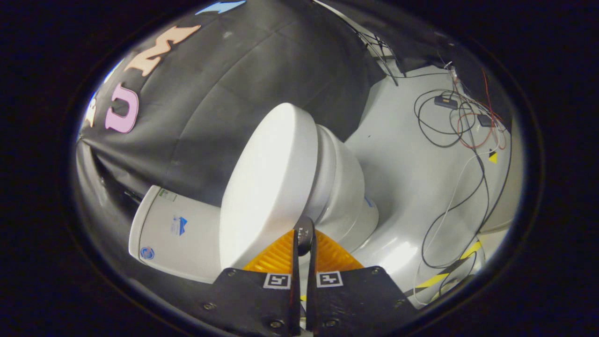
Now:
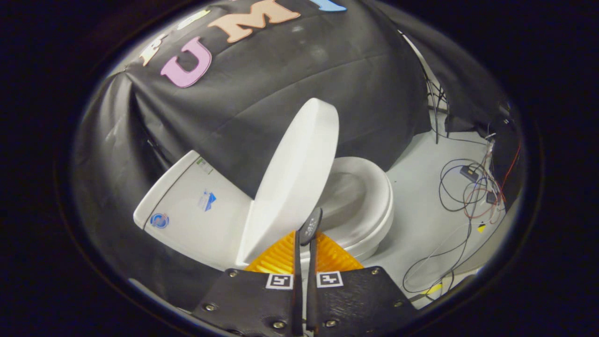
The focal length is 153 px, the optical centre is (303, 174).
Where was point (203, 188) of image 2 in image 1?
[172, 215]
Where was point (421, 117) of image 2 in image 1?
[370, 68]
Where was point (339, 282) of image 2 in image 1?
on the gripper
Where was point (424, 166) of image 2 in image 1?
[393, 112]
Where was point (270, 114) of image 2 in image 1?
[208, 122]
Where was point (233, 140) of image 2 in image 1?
[190, 159]
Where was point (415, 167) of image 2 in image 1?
[384, 116]
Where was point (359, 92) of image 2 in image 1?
[282, 64]
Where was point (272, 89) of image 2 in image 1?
[198, 98]
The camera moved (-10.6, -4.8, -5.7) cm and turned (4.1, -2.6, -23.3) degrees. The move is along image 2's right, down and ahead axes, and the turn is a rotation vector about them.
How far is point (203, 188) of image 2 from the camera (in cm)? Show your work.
Same point in image 1: (172, 215)
Lens distortion: too large to triangulate
Estimated depth ≈ 38.3 cm
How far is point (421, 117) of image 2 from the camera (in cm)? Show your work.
Same point in image 1: (370, 68)
Lens distortion: too large to triangulate
Estimated depth ≈ 73.0 cm
